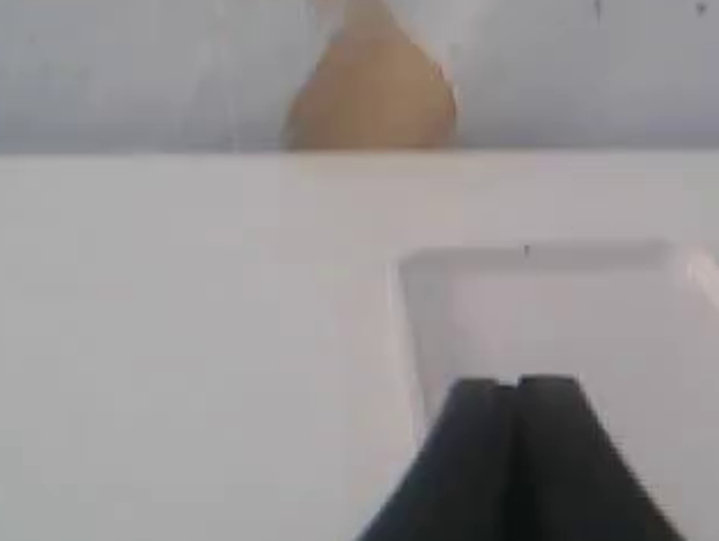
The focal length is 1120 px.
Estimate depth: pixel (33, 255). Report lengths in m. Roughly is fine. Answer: 0.64
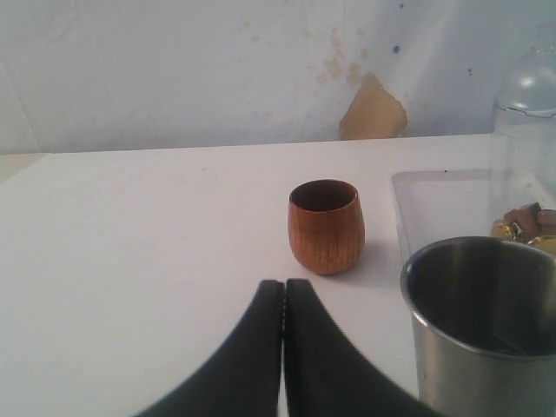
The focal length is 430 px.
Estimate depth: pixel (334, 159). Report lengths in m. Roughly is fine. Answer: 0.66
